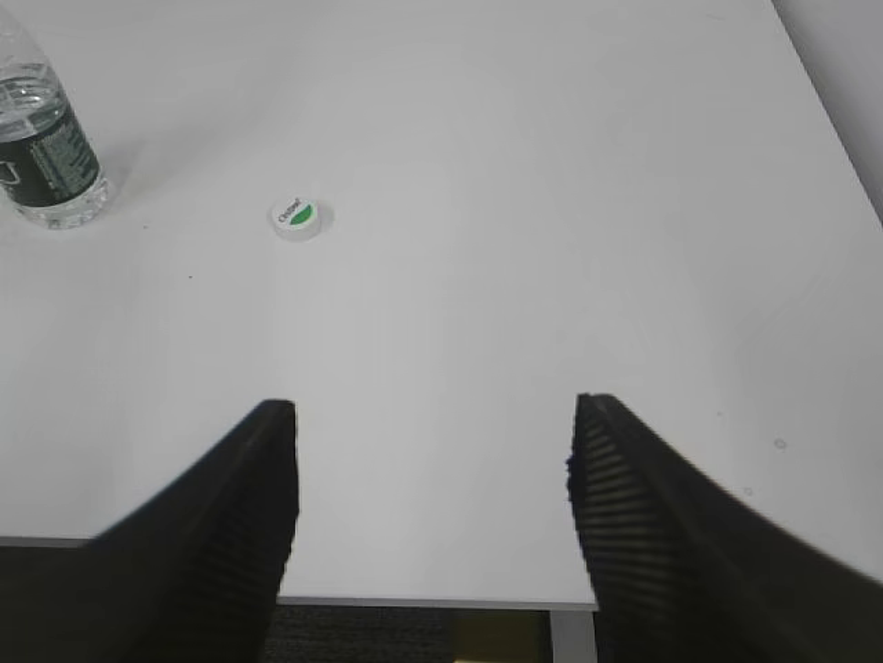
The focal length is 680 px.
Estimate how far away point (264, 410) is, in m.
0.11
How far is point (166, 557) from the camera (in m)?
0.07
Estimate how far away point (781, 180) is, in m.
0.51
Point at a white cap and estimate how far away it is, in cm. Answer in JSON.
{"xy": [295, 220], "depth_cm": 44.7}
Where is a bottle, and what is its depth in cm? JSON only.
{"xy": [53, 180], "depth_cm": 40.3}
